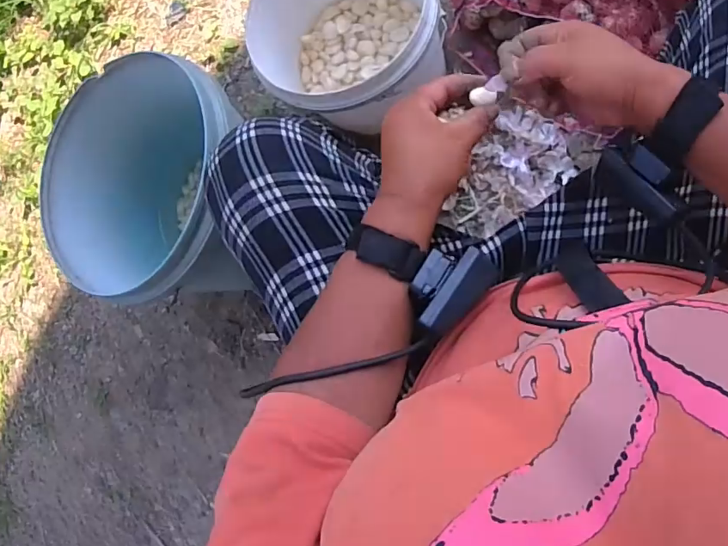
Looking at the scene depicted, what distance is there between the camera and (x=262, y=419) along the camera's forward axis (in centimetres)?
32.0

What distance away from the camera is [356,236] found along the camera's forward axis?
365mm

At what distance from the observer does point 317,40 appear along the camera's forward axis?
79.0 centimetres

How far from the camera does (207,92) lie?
576 millimetres

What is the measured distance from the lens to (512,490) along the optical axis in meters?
0.20

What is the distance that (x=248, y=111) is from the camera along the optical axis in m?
0.93

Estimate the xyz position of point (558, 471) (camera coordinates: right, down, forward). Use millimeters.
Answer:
(79, 88, 207)

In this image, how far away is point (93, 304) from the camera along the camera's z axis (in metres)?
1.02

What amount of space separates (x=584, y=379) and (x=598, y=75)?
0.20 meters

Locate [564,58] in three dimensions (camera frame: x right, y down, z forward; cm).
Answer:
(12.7, -14.0, 30.7)

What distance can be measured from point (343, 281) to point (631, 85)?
23.0cm

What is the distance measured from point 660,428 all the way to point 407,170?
0.810ft

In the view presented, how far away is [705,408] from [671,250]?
0.23 meters

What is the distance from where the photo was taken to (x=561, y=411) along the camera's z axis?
22.8cm

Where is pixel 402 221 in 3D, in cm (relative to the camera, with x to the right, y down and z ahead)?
(2.6, -3.5, 36.1)

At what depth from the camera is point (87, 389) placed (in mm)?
1006
